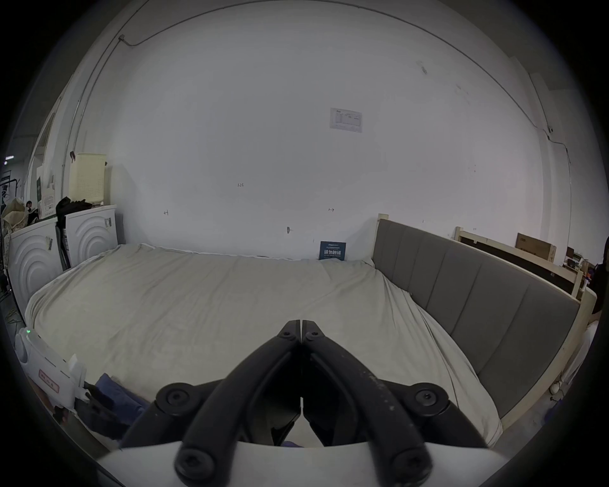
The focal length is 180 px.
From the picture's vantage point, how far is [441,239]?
1.748ft

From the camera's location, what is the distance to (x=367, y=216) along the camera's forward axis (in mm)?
1192

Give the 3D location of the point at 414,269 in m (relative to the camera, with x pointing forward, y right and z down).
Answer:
(0.663, 0.458, 0.105)

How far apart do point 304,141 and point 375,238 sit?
0.792 m

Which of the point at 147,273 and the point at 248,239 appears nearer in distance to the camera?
the point at 147,273

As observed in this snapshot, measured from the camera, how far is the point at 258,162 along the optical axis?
1.082 m

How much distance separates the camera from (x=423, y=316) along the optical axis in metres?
0.504

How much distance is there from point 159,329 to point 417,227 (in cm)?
160.3

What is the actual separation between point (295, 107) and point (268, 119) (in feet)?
0.643

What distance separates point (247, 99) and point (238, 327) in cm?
136.4

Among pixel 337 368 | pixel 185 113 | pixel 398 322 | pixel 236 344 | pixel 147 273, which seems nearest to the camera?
pixel 337 368

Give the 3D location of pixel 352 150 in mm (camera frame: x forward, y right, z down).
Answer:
(1078, 318, -630)

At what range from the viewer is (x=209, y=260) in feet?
3.203

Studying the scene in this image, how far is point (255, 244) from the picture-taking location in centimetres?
121.5

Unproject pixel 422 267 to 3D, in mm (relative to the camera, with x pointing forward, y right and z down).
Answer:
(608, 462, 93)

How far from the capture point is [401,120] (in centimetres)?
101.3

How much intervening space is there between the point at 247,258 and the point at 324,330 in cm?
73.7

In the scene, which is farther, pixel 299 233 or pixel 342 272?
pixel 299 233

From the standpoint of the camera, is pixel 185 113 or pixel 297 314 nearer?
pixel 297 314

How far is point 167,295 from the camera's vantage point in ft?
1.829

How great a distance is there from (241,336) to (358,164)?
3.820 ft

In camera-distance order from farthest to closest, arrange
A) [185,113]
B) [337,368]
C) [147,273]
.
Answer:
[185,113] → [147,273] → [337,368]

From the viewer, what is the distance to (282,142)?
1054mm
